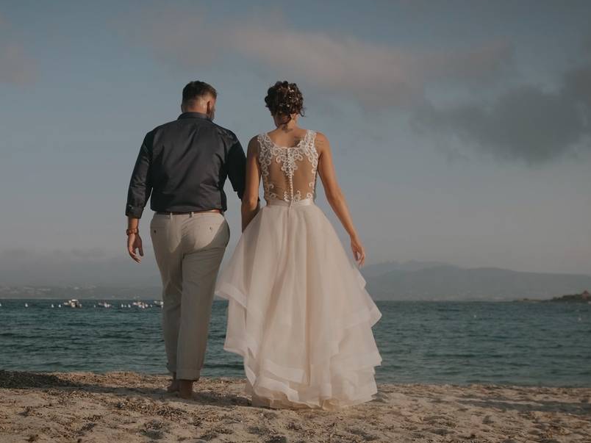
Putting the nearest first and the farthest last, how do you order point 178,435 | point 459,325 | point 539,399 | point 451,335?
point 178,435, point 539,399, point 451,335, point 459,325

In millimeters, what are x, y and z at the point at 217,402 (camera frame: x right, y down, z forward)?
(-689, 1604, 5294)

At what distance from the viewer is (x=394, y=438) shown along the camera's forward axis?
4.28 meters

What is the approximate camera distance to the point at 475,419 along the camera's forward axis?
5.69m

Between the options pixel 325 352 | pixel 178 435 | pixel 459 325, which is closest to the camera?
pixel 178 435

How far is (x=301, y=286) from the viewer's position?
16.2 feet

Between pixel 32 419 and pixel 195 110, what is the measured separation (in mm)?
2874

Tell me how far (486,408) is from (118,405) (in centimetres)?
412

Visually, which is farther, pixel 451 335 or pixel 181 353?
pixel 451 335

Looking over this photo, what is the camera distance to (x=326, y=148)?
5173mm

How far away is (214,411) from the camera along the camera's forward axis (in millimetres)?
4767

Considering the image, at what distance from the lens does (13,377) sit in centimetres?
630

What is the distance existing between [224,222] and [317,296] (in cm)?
108

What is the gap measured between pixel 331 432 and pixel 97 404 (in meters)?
1.90

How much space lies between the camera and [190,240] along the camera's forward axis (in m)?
5.09

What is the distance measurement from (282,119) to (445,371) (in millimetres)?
11115

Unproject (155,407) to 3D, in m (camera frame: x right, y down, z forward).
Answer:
(-1.11, 1.47, 4.69)

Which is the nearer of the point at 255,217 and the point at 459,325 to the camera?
the point at 255,217

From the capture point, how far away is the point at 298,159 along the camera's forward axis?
16.6 feet

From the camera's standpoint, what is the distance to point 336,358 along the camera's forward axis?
4.92 meters

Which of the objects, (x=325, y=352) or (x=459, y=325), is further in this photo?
(x=459, y=325)

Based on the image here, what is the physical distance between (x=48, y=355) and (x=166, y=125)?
12.4 m

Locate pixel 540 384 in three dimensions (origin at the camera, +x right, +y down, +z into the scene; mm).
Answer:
(5361, 3570, 13213)
